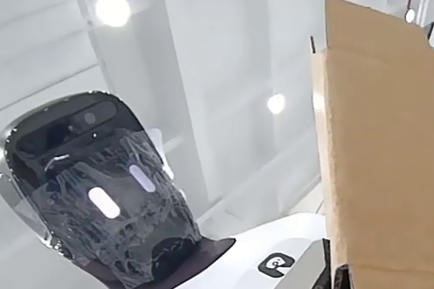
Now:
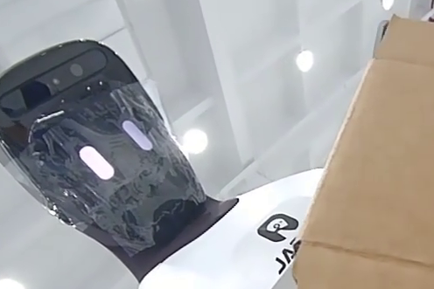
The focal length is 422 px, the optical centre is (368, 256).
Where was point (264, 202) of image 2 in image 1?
[261, 242]
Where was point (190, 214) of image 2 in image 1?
[187, 251]
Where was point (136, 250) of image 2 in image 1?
[134, 284]
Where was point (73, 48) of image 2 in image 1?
[86, 99]
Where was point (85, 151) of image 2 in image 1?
[94, 192]
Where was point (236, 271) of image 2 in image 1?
out of view
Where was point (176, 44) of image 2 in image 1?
[148, 83]
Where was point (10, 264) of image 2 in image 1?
out of view
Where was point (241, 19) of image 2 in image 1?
[215, 62]
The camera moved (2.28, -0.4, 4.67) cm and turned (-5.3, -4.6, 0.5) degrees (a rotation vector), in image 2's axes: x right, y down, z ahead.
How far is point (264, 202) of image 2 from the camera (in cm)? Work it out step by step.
Match in image 1: (261, 242)
Lens distortion: small
With the camera's turn undone = (261, 242) rotated by (5.3, 4.6, -0.5) degrees = (296, 204)
Shift in x = 296 - 264 = 32 px
Pixels from centre = 296 - 368 = -72 px
Depth = (focal length × move right - pixels from centre × move ahead) / shift = (422 × 2.28 - (-72) × 4.67) / 32 = (962.16 - (-336.24)) / 32 = 1298.4 / 32 = 40.6 cm
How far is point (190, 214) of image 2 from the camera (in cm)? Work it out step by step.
Match in image 1: (187, 251)
Lens distortion: small
With the camera's turn undone = (187, 251) rotated by (5.3, 4.6, -0.5) degrees = (225, 214)
Shift in x = 225 - 190 = 35 px
Pixels from centre = 225 - 368 = -143 px
Depth = (focal length × move right - pixels from centre × move ahead) / shift = (422 × 2.28 - (-143) × 4.67) / 35 = (962.16 - (-667.81)) / 35 = 1629.97 / 35 = 46.6 cm
